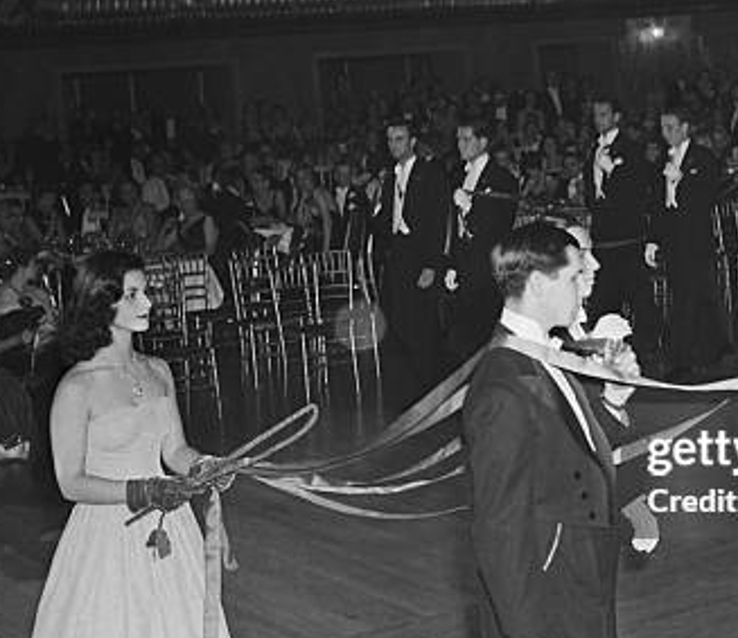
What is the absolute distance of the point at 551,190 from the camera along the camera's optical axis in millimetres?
15313

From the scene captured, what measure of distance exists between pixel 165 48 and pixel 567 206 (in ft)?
34.4

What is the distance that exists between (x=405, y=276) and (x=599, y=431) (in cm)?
749

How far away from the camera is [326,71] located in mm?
24238

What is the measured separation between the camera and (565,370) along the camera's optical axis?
14.8ft

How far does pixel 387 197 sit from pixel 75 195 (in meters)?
7.05

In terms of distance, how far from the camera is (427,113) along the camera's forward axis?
22.7m

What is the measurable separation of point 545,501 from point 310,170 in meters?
12.1

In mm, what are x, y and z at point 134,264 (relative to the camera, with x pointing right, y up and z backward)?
(-594, 138, -4888)

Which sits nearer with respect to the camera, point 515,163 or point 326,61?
point 515,163

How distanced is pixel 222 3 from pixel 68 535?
17.2 m

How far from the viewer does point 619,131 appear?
12.7 m

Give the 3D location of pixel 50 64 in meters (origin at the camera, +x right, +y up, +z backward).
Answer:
(-3.68, 2.96, -22.34)

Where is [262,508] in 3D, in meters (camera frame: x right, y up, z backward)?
(-0.50, -0.89, -9.05)

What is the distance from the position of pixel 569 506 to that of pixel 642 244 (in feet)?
27.9

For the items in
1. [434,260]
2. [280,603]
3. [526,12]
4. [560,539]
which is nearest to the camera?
[560,539]

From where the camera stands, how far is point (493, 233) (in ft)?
38.6

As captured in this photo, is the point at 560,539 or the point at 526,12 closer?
the point at 560,539

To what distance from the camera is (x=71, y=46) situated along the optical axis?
22.6 meters

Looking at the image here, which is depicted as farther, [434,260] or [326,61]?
[326,61]

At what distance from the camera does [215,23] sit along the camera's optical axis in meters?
21.5

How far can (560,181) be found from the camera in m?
16.0

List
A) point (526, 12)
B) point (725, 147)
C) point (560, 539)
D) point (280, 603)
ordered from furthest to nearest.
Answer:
point (526, 12)
point (725, 147)
point (280, 603)
point (560, 539)
